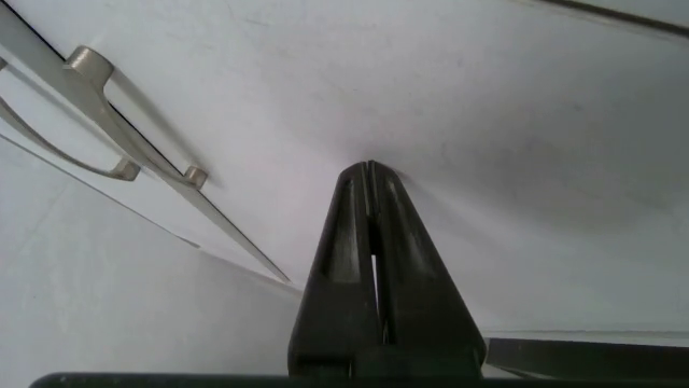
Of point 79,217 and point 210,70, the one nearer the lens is point 210,70.
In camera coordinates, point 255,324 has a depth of 873 mm.
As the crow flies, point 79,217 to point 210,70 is 1083 mm.
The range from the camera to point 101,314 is 886 mm.
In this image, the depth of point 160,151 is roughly 220 mm.
